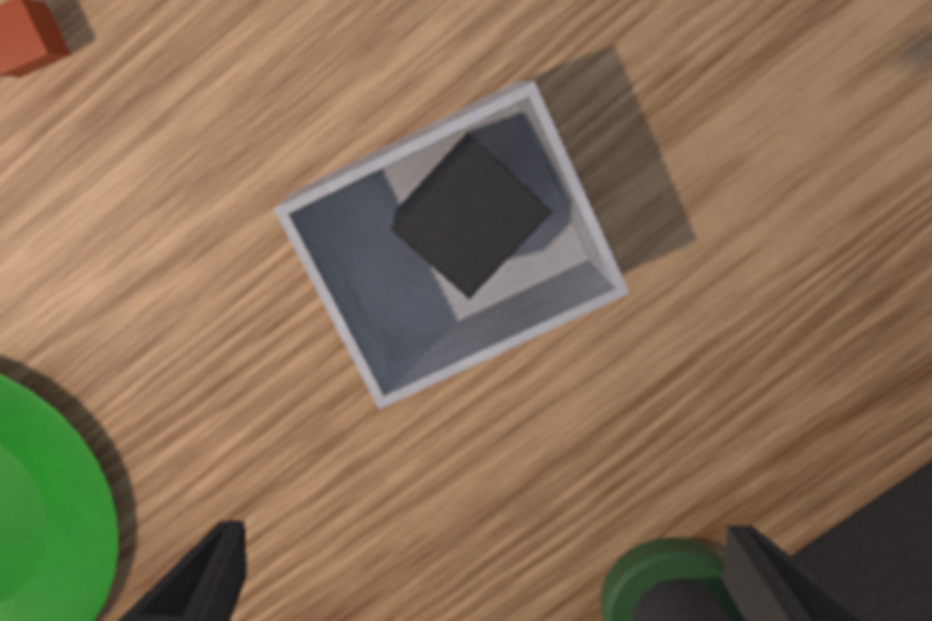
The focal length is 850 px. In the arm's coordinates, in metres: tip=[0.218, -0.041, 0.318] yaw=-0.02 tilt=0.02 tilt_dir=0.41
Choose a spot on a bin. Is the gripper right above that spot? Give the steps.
Bin: pixel (404, 295)
Where the gripper would land: (441, 247)
Error right in the picture ≈ -0.020 m
Error up in the picture ≈ -0.043 m
Picture right, in the arm's axes = (cos(yaw), sin(yaw)) = (cos(-0.02), sin(-0.02)) = (1.000, -0.020)
Picture up, in the arm's axes = (-sin(yaw), cos(yaw)) = (0.020, 1.000)
Move = error right × picture right + error up × picture up = -0.020 × (1.000, -0.020) + (-0.043) × (0.020, 1.000) = (-0.021, -0.043) m
Target = tip + move = (0.218, -0.041) + (-0.021, -0.043) = (0.197, -0.084) m
Distance to move = √((-0.021)² + (-0.043)²) = 0.048 m
Lined up (within 0.02 m)? 0.048 ≥ 0.02, so no
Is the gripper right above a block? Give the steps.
Block: pixel (17, 36)
Where the gripper would land: (441, 247)
Error right in the picture ≈ -0.226 m
Error up in the picture ≈ 0.103 m
Picture right, in the arm's axes = (cos(yaw), sin(yaw)) = (cos(-0.02), sin(-0.02)) = (1.000, -0.020)
Picture up, in the arm's axes = (-sin(yaw), cos(yaw)) = (0.020, 1.000)
Move = error right × picture right + error up × picture up = -0.226 × (1.000, -0.020) + 0.103 × (0.020, 1.000) = (-0.224, 0.108) m
Target = tip + move = (0.218, -0.041) + (-0.224, 0.108) = (-0.006, 0.067) m
Distance to move = √((-0.224)² + 0.108²) = 0.249 m
Lined up (within 0.02 m)? 0.249 ≥ 0.02, so no
